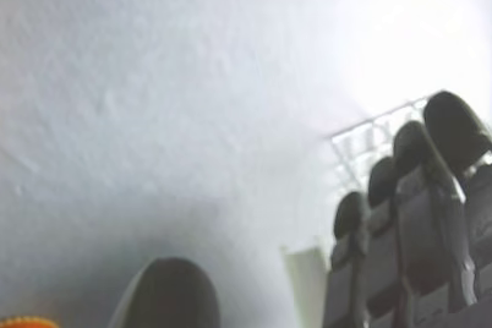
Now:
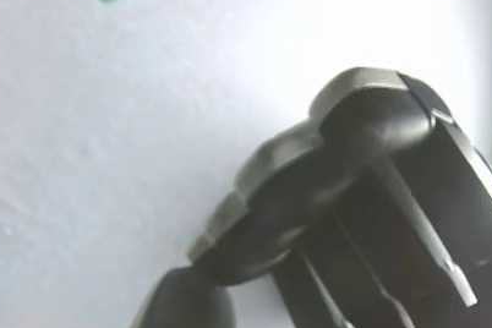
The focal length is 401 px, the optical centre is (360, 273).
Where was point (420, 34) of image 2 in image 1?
[459, 4]
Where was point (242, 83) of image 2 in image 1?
[270, 45]
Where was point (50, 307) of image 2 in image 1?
[58, 273]
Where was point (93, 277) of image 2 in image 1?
[103, 243]
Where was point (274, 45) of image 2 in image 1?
[306, 5]
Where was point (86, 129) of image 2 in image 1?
[102, 83]
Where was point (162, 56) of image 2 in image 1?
[187, 9]
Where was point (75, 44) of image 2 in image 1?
out of view
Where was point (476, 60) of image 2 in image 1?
out of view
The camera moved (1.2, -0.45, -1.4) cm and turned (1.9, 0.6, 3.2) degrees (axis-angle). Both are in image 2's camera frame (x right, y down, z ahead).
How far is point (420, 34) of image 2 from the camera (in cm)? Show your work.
In image 1: (459, 4)
Lens distortion: small
Corrected for the turn = (459, 4) rotated by (-1.9, -0.6, -3.2) degrees = (438, 19)
Shift in x = 438 − 420 = 18 px
Pixels from centre = 438 − 360 = 78 px
Depth = (focal length × move right − pixels from centre × move ahead) ÷ shift = (401 × 1.2 − 78 × (-1.4)) ÷ 18 = (481.2 − (-109.2)) ÷ 18 = 590.4 ÷ 18 = 32.8 cm
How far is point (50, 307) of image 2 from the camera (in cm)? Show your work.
In image 1: (58, 273)
Lens distortion: small
Corrected for the turn = (58, 273) rotated by (-1.9, -0.6, -3.2) degrees = (52, 303)
Shift in y = 303 − 307 = -4 px, too small to triangulate
Estimated depth ≈ 31.9 cm
